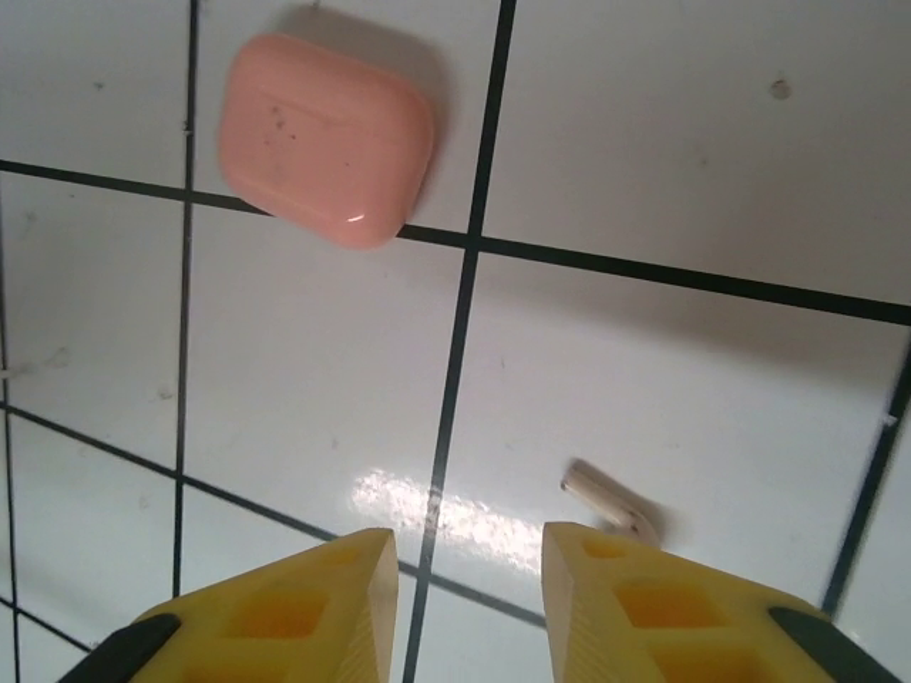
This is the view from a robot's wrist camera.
### Suppose a straight sweep across the picture passes the pink block at pixel (x=323, y=135) and then the tile at pixel (x=90, y=255). Does it end on the left or right side?
a) left
b) right
a

### If this camera image were flipped horizontally twice, which side of the pink block at pixel (x=323, y=135) would the tile at pixel (x=90, y=255) be on: left or right?
a) right
b) left
b

